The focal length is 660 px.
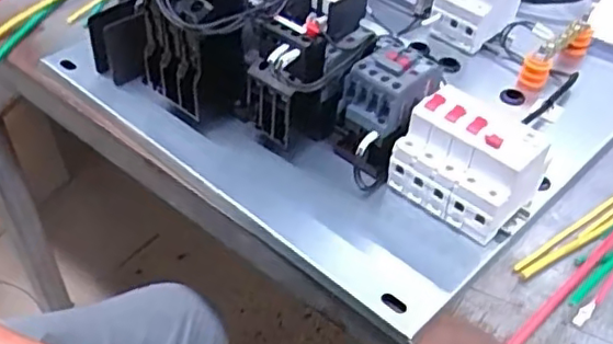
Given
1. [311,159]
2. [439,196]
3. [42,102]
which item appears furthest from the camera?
[42,102]

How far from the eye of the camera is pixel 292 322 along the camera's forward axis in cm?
120.4

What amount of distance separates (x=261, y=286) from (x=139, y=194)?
0.343 metres

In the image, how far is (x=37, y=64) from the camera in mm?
625

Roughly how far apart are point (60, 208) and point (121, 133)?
0.939 m

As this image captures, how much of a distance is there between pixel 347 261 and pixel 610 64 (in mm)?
382

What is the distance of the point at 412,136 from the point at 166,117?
21.4cm

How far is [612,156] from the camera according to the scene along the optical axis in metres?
0.601

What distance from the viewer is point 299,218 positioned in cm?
49.2

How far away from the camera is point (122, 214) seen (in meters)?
1.394

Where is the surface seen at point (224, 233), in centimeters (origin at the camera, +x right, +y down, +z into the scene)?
(-6.6, 5.1, 53.1)

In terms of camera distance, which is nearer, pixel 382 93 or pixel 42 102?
pixel 382 93

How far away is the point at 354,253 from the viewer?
0.465 meters

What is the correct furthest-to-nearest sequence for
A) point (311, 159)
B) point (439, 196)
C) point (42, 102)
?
1. point (42, 102)
2. point (311, 159)
3. point (439, 196)

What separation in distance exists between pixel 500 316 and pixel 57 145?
1.193 metres

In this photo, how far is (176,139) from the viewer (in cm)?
55.0

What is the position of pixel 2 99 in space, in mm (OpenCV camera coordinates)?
(-327, -76, 725)

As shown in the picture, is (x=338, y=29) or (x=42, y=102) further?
(x=42, y=102)

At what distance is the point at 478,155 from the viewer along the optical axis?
1.531 ft

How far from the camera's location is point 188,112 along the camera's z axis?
56.6 cm

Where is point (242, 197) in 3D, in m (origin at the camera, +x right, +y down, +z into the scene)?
(-0.048, 0.021, 0.504)

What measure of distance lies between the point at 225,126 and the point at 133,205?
2.879 feet
